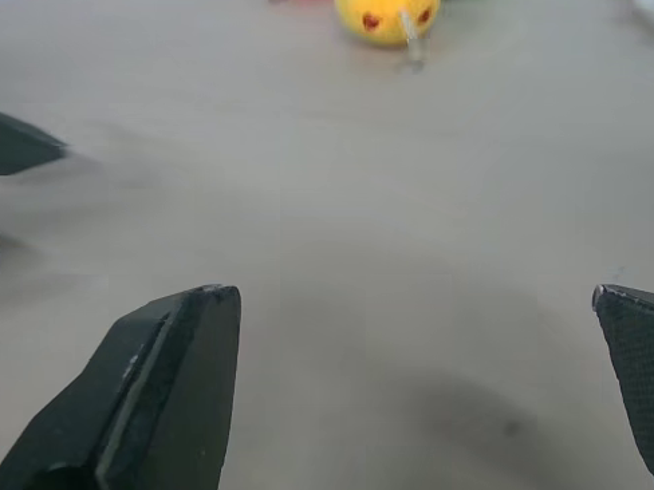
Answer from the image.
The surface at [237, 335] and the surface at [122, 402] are 39 millimetres apart.
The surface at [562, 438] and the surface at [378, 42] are 277 millimetres apart.
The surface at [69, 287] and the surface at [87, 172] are 86 millimetres apart.
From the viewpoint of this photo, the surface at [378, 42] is 325 millimetres away.
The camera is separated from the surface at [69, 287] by 183 millimetres.
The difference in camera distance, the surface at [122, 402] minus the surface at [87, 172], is -189 millimetres.
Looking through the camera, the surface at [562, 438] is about 102 millimetres away.
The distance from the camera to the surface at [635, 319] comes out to 83 millimetres.
